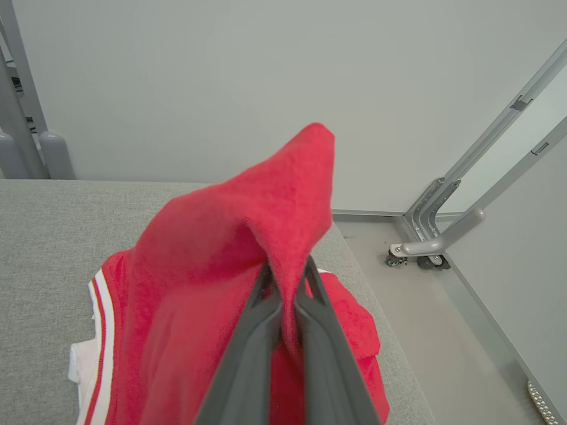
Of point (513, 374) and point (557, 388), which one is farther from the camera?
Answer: point (513, 374)
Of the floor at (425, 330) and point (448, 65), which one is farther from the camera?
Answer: floor at (425, 330)
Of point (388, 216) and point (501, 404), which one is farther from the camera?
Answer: point (388, 216)
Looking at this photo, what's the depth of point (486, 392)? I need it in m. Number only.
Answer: 0.670
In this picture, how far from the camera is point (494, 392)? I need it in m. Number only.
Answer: 0.676
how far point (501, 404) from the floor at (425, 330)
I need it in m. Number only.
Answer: 0.234
